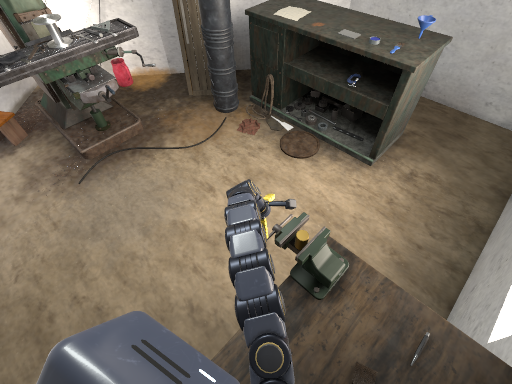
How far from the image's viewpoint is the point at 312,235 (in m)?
2.000

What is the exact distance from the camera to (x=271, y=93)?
270.4cm

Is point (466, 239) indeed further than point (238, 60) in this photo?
No

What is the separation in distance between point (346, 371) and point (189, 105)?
113.40 inches

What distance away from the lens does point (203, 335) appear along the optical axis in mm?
1605

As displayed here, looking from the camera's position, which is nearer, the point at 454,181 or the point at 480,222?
the point at 480,222

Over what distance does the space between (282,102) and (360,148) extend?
891 millimetres

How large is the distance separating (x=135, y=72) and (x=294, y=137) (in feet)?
7.346

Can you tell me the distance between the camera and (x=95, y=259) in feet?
6.301

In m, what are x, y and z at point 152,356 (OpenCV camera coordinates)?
(-0.060, 0.096, 0.162)

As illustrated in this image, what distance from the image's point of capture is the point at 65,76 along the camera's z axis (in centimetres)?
204.5

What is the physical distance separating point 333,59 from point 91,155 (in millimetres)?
2355

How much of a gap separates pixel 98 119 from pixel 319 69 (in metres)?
2.049

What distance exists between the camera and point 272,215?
6.943ft

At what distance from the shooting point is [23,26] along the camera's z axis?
2056mm

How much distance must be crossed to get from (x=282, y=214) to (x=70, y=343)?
1996 mm

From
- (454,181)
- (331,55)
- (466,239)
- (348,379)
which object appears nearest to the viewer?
(348,379)

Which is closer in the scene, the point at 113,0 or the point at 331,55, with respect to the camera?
the point at 331,55

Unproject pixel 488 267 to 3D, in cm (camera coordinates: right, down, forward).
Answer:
(131.6, 42.7, 158.3)

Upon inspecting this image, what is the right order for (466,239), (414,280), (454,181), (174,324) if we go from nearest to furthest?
(174,324) → (414,280) → (466,239) → (454,181)

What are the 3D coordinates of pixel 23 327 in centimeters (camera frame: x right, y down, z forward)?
(-137.5, 80.1, 165.4)

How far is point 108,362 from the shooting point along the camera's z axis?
0.146 m

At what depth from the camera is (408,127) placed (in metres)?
2.732
